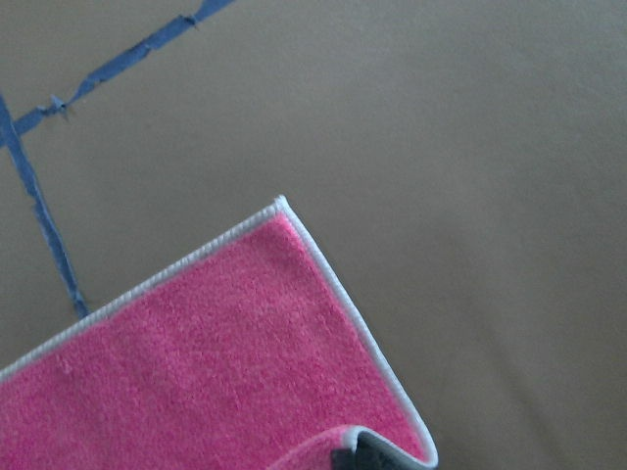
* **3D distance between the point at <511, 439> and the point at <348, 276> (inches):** 4.3
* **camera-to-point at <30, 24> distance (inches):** 10.8
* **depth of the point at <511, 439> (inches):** 8.4
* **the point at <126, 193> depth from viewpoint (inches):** 10.1
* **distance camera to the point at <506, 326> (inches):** 8.6
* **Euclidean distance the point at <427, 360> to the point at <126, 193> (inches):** 7.3
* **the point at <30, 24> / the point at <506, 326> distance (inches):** 12.7
